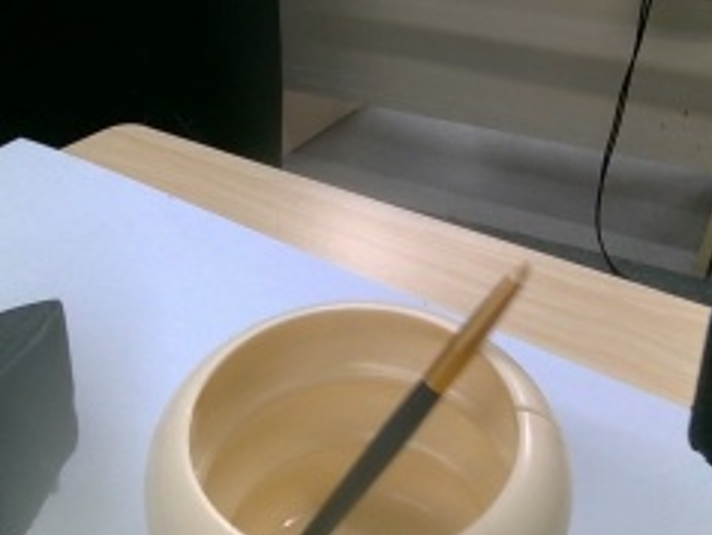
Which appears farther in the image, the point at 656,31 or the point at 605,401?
the point at 656,31

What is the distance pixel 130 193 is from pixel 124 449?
8.93 inches

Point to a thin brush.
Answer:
(410, 419)

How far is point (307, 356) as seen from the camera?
190 millimetres

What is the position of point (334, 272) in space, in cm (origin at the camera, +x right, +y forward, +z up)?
(-1.2, 36.8, -0.3)

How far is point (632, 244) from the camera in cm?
152.2

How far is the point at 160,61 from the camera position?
4.489 feet

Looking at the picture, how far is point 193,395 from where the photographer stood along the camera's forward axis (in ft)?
0.530

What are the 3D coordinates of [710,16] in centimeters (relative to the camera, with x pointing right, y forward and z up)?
(61.4, 116.8, 43.6)

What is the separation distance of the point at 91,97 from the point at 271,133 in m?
0.364

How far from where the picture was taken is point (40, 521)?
0.796 feet

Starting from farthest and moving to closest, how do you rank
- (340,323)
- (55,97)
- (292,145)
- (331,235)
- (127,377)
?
1. (292,145)
2. (55,97)
3. (331,235)
4. (127,377)
5. (340,323)

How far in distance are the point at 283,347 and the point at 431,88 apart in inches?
56.65

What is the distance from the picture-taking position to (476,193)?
69.35 inches

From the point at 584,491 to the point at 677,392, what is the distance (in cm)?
9.6

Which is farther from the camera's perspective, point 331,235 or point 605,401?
point 331,235

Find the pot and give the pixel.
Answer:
[359,521]

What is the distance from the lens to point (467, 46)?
4.707 feet

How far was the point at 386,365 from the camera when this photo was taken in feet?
0.632
